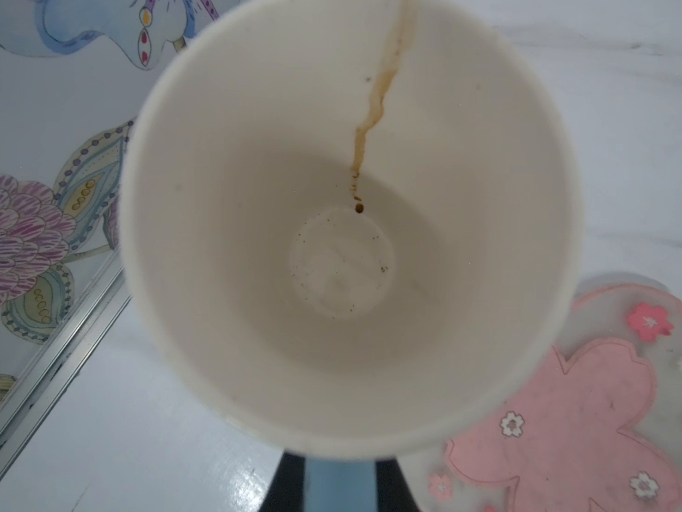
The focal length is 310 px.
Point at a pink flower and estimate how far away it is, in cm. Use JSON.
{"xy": [648, 323], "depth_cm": 14.6}
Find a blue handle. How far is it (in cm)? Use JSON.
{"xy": [340, 483], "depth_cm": 6.5}
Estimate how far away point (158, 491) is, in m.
0.157
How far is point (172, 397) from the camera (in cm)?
16.4
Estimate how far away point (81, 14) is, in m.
0.147
